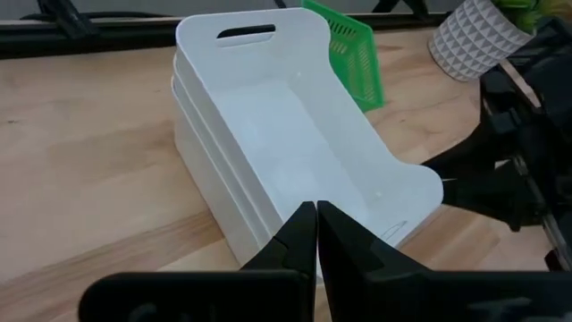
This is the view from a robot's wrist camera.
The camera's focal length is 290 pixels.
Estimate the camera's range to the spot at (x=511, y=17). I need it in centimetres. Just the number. 48.6
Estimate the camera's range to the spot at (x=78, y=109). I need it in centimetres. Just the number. 25.8
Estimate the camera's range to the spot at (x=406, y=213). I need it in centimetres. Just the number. 22.2
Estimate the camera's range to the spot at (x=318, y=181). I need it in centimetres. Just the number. 27.7
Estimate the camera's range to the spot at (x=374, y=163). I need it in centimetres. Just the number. 26.1
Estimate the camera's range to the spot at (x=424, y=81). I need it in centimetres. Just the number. 52.0
